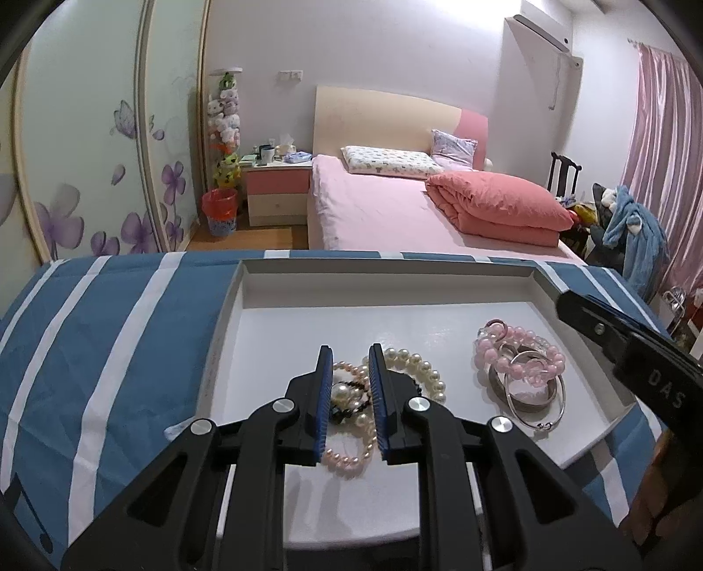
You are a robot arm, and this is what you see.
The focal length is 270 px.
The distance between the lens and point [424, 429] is 67 millimetres.
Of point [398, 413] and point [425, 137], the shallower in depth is point [398, 413].
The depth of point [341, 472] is 125 millimetres.
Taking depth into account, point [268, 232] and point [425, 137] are 1401 millimetres apart.
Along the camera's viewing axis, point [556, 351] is 184 millimetres out.
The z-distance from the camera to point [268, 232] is 1791 millimetres.
